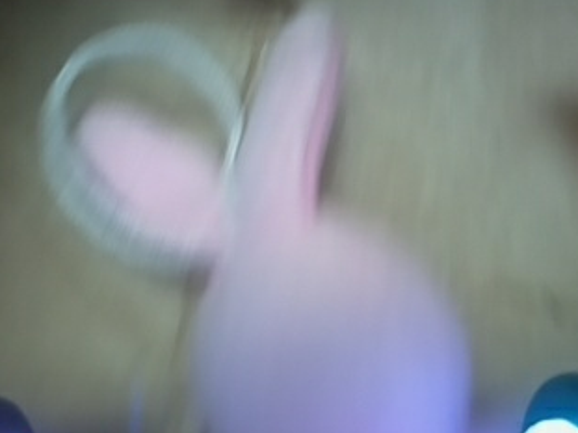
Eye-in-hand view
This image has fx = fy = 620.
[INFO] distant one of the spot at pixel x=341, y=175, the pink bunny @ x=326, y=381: the spot at pixel x=341, y=175
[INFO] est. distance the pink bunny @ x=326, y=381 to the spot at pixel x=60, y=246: 5cm
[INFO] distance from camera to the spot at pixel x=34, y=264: 10cm
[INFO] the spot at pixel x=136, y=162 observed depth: 9cm
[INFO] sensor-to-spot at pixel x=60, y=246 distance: 10cm
